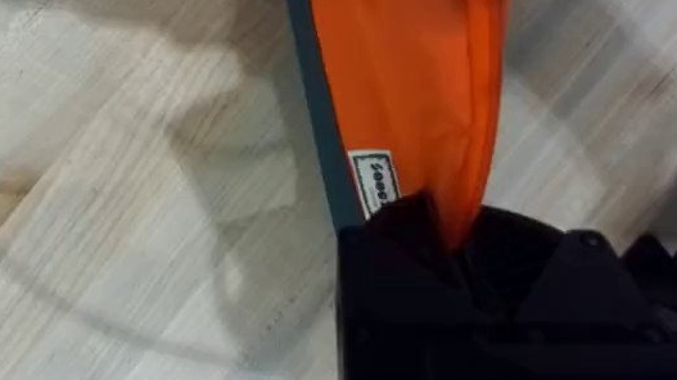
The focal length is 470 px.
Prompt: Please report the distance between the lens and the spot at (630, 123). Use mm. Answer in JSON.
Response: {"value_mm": 307}

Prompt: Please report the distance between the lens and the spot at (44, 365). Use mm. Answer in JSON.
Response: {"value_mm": 232}

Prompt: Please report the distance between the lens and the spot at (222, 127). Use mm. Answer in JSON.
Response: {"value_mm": 230}

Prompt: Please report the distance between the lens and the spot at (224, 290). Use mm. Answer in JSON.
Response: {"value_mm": 251}

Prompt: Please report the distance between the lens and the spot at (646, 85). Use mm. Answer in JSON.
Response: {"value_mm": 303}

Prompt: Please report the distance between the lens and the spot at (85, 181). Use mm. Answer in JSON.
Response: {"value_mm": 217}

